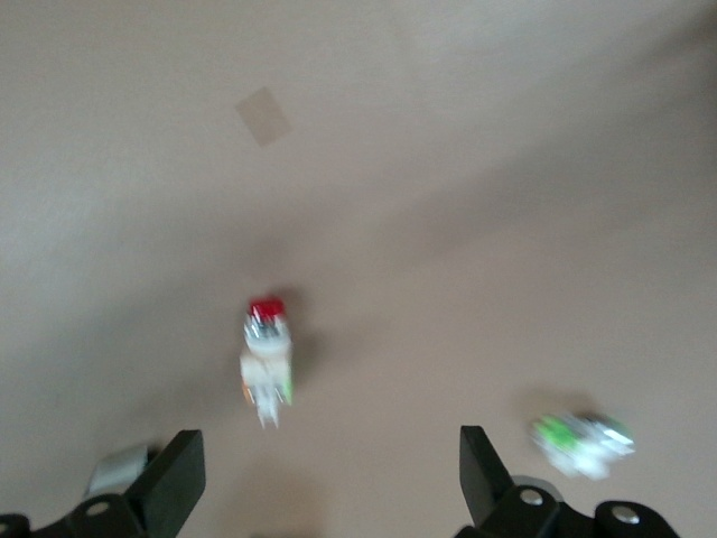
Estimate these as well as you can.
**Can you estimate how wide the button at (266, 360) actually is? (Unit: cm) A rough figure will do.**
around 3 centimeters

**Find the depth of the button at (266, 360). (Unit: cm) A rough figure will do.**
around 29 centimeters

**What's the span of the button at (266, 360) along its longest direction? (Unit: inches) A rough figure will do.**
around 3 inches

